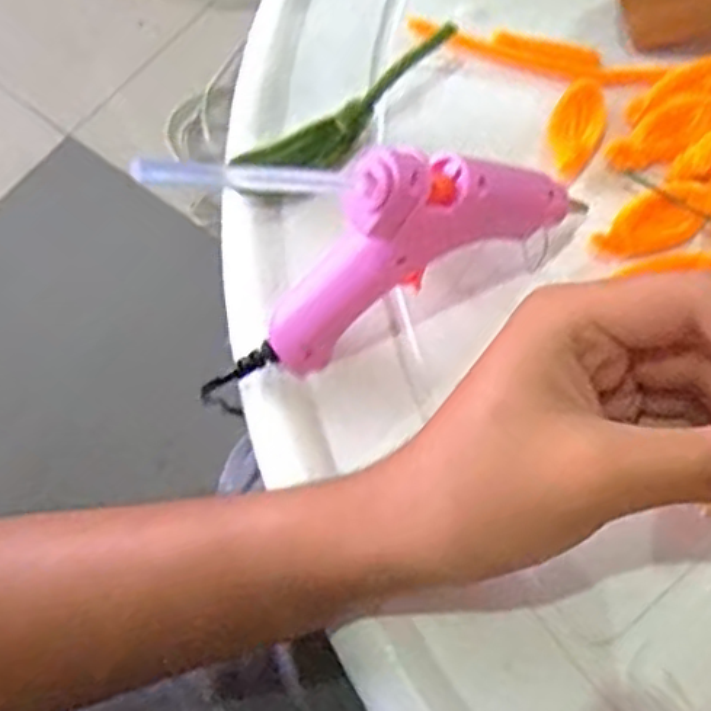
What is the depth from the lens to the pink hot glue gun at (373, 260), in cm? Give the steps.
Opposite edges: (130, 167), (584, 211)
Actual span across the line of sight ≈ 16.6 cm
Span in pixels = sqrt((584 - 130)^2 + (211 - 167)^2) = 456 px
Focal length ≈ 850 px
Distance from the camera = focal length * actual span / span in pixels = 850 * 16.6 / 456 = 30.9 cm
